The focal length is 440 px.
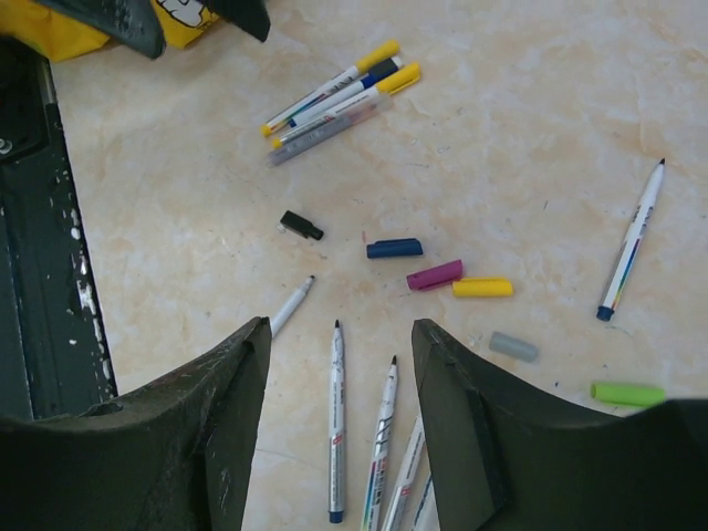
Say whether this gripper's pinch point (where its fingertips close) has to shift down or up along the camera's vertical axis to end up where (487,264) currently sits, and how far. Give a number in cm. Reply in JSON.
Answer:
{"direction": "up", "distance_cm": 2.3}

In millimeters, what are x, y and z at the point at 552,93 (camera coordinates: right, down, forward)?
(164, -145, 354)

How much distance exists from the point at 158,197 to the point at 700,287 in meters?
0.426

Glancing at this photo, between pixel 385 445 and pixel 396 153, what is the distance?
22.5cm

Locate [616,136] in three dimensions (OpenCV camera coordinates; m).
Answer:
(0.207, -0.104, 0.338)

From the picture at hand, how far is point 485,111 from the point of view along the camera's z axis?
35.8cm

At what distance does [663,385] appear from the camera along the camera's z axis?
0.287 meters

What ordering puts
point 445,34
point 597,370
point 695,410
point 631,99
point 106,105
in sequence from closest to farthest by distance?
1. point 695,410
2. point 597,370
3. point 631,99
4. point 445,34
5. point 106,105

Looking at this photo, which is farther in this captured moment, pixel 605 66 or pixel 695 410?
pixel 605 66

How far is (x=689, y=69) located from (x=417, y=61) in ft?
0.715

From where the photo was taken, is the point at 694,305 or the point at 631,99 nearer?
the point at 694,305

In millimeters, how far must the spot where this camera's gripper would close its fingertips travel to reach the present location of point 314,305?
185

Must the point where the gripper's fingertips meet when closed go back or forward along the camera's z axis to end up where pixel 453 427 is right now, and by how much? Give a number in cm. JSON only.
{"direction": "back", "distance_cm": 5.3}

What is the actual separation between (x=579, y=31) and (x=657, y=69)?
7.0 centimetres

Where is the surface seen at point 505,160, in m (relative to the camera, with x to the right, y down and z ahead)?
(0.120, -0.086, 0.344)

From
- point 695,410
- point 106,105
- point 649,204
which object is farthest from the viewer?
point 106,105

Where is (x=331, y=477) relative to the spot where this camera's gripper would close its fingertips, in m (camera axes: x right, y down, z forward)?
(-0.011, 0.120, 0.141)

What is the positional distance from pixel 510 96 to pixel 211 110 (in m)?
0.262

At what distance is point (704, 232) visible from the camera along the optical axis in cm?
31.0

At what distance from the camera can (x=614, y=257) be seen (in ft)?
1.029

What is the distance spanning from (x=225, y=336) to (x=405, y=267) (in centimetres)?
14.9

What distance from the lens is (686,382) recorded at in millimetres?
286

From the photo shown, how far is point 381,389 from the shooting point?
1.014 feet

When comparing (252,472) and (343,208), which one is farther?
(343,208)

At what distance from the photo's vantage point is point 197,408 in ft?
0.259

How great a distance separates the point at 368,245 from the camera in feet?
1.082

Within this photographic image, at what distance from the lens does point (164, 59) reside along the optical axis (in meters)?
0.416
